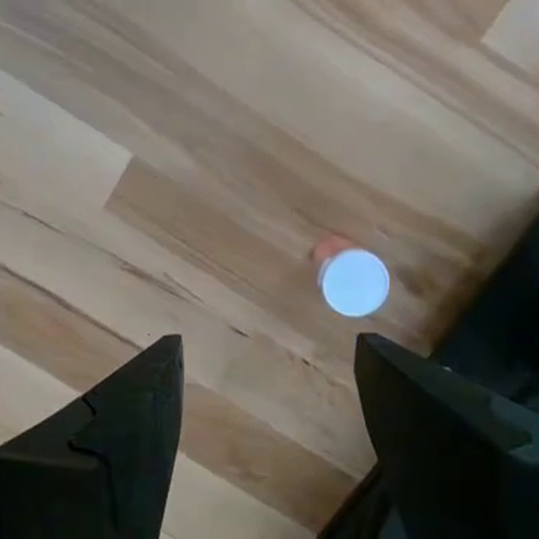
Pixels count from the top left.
### Find a reddish bottle. Give the pixel, then the depth in cm.
x=352, y=280, 19 centimetres

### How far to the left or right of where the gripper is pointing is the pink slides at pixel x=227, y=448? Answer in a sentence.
I can't tell, because I don't see any pink slides.

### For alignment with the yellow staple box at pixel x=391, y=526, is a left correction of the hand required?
There isn't a yellow staple box in this view.

